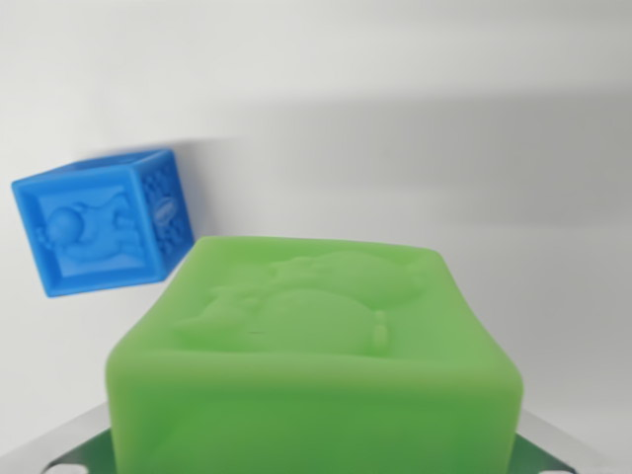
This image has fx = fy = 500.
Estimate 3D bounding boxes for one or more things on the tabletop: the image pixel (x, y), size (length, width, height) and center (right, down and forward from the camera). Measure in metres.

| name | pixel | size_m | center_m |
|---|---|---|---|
| blue rubber block | [118, 220] | [0.056, 0.055, 0.051] | [-0.096, -0.010, 0.242] |

